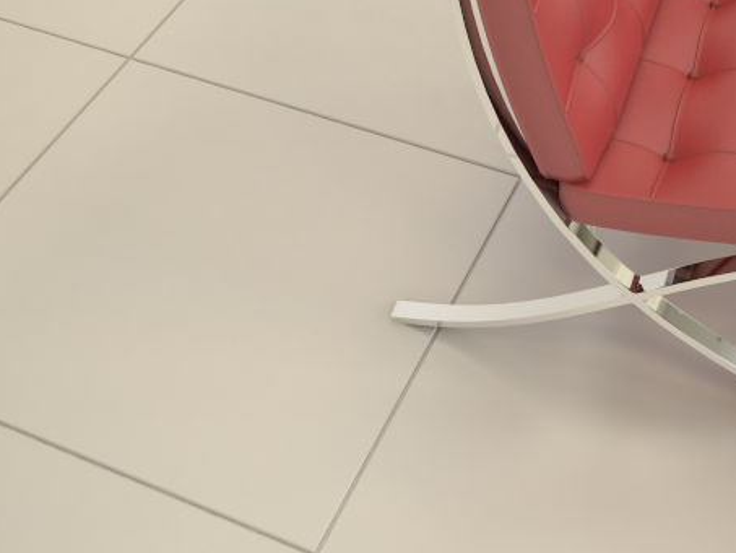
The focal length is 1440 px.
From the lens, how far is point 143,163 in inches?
87.3

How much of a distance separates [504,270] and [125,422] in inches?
22.3

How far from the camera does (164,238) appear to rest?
2.11 meters

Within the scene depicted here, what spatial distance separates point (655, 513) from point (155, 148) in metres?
0.94

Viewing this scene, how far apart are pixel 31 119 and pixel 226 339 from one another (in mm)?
569

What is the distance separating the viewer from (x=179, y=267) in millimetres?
2074

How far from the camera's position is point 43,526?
180 centimetres

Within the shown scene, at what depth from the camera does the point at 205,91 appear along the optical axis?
2327 millimetres

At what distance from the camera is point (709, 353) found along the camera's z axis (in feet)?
5.99

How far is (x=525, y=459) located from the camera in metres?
1.85

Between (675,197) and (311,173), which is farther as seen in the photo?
(311,173)

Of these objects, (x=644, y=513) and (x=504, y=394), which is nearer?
(x=644, y=513)

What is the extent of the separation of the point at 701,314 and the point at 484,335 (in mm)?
299

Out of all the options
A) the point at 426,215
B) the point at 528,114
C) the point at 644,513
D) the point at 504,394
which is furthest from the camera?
the point at 426,215

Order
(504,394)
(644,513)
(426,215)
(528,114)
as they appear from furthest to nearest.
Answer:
(426,215), (504,394), (644,513), (528,114)

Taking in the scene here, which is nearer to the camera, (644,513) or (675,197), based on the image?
(675,197)

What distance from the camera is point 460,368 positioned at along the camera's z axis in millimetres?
1946

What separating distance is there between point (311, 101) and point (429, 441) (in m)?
0.67

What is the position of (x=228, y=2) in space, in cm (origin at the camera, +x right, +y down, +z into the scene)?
(-25, -48, 249)

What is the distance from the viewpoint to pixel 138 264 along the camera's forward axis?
208cm

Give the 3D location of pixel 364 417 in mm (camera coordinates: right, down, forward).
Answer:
(-4, 178, 1897)

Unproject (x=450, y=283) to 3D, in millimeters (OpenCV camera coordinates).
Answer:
(116, 9, 2044)

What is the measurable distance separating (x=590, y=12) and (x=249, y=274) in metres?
0.66
